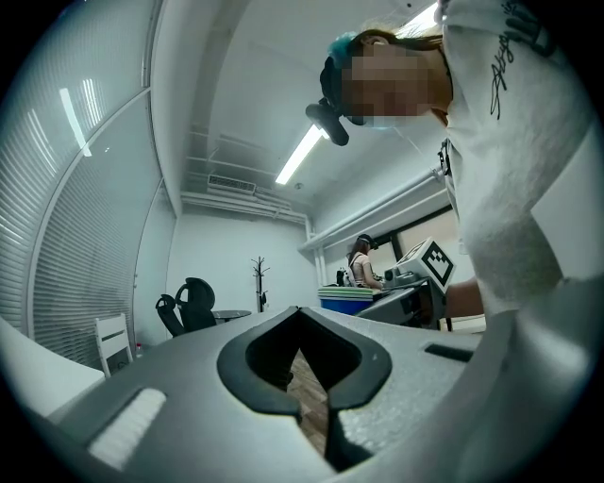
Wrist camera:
Estimate depth: the spot at pixel column 241, row 153. I need it in m. Roughly is fine. Return JSON.
Answer:
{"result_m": 2.3}
Find the distance between the spot at pixel column 180, row 285 and the camera. I need it in m. Roughly is fine. Return JSON.
Answer:
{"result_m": 1.9}
Report the depth value at the spot at pixel column 425, row 166. I need it in m. Roughly is fine. Return JSON.
Answer:
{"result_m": 1.6}
I'd like the distance from the camera to the spot at pixel column 268, row 270. I need it in m. Roughly is fine. Return JSON.
Answer:
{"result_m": 2.9}
What distance is the spot at pixel column 261, row 118 from the camera at, in m? Roughly is fine. Return JSON.
Answer:
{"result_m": 1.8}
Find the distance between the spot at pixel column 289, row 133 and the camera. I need it in m. Roughly is fine. Return JSON.
Answer:
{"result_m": 2.1}
Give an estimate of the distance between the spot at pixel column 261, row 118 and the spot at pixel column 425, row 166. I need it in m. Roughly is fine. Return JSON.
Answer:
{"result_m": 2.6}
Using depth, how far is the spot at pixel column 268, row 270 from the spot at pixel column 180, row 285, in m? Roughly is fine. Return JSON.
Answer:
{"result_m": 1.7}
